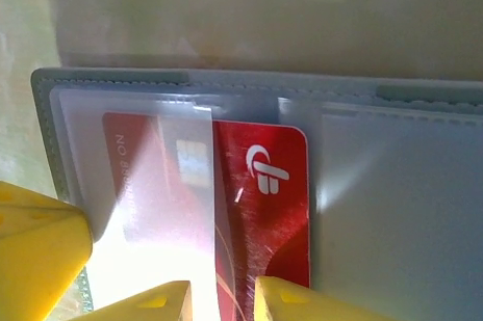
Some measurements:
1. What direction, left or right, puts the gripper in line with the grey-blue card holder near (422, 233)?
Right.
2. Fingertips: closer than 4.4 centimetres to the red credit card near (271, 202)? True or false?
True.
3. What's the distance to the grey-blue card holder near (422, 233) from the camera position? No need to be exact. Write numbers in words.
Seven centimetres.
